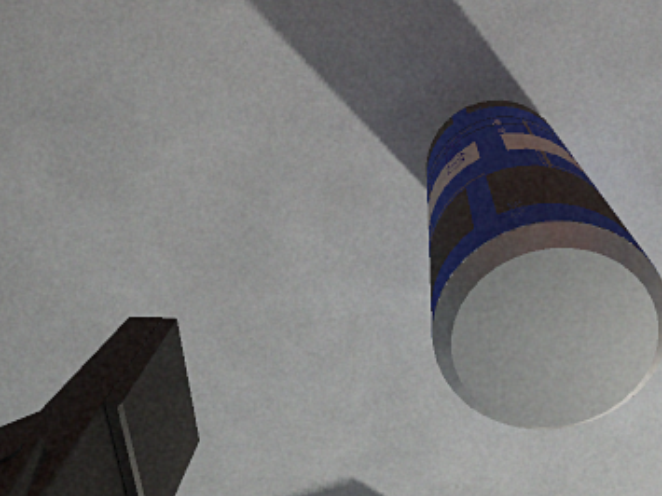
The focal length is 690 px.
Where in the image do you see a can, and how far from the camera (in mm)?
(534, 276), 139 mm

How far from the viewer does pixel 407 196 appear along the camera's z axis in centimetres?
27.6

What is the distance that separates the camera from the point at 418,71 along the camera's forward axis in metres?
0.26

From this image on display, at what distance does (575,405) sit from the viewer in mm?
151

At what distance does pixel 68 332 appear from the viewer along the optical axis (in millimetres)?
321

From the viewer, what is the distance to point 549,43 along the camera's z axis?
0.25 m

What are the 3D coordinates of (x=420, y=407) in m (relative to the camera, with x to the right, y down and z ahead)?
(0.042, 0.074, 0.317)

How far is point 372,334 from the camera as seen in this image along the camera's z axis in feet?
1.00

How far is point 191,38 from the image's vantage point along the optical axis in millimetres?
262

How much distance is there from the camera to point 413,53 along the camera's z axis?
25.4 centimetres

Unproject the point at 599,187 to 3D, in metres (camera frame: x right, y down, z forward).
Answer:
(0.108, -0.024, 0.265)
